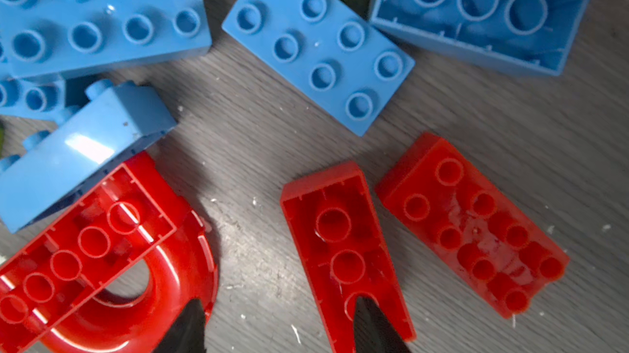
Seen from the camera, does reaching the red lego brick near (325, 202) from its right put the hand between the glossy red plastic brick near (133, 212) and the red lego brick near (325, 202)?
Options: no | yes
-> no
In a mirror-image copy of this picture, where would the blue brick near (293, 25) be relative to the glossy red plastic brick near (133, 212): right or left?
Options: right | left
-> left
If this picture were rotated 90 degrees clockwise, which of the glossy red plastic brick near (133, 212) or the blue brick near (293, 25) would be further left?
Options: the glossy red plastic brick | the blue brick
-> the glossy red plastic brick
